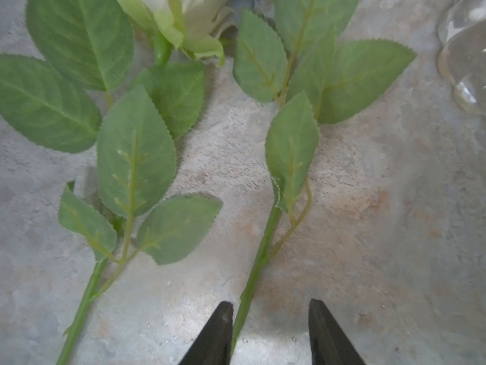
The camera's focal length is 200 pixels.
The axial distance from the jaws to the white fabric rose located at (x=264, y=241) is 0.032 metres.
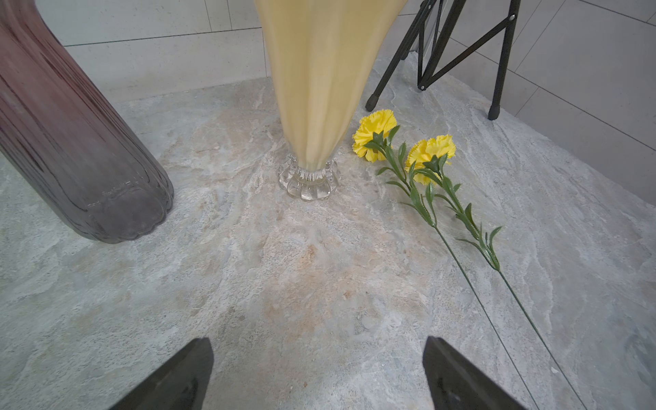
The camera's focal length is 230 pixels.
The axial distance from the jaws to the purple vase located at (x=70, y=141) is 0.112 metres.
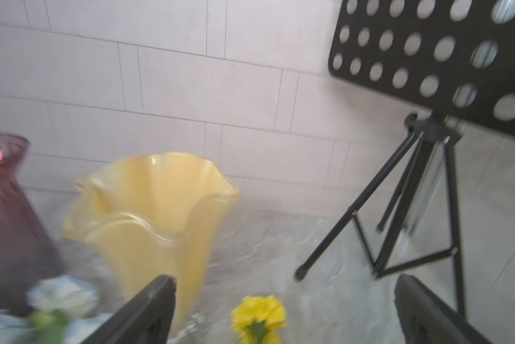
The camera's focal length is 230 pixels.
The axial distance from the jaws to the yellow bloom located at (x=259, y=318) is 0.131 metres.
